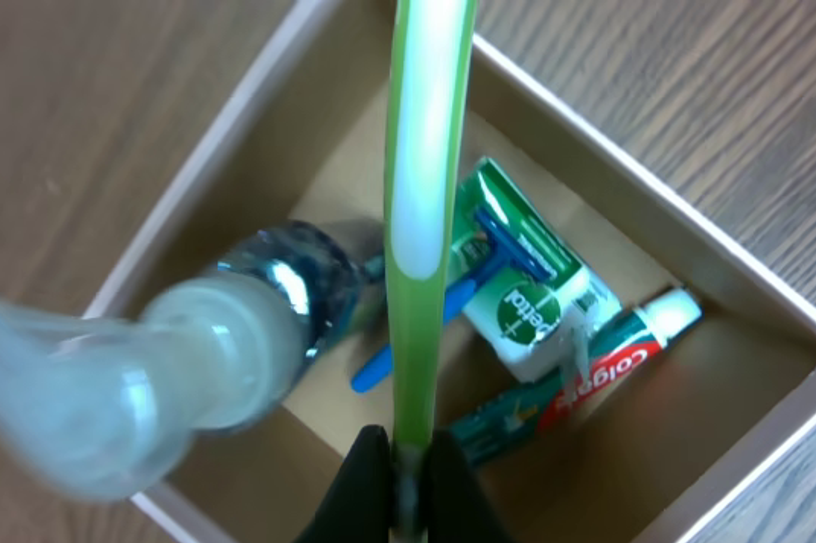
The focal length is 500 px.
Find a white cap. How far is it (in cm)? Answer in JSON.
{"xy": [672, 311], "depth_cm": 21.7}
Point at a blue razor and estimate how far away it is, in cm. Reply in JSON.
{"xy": [509, 256], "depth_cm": 21.2}
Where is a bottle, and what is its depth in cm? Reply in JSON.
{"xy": [96, 393], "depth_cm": 9.3}
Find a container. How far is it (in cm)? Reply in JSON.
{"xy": [627, 481], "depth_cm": 18.0}
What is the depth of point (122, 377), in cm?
9.6
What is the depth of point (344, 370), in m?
0.26
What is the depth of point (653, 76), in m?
0.22
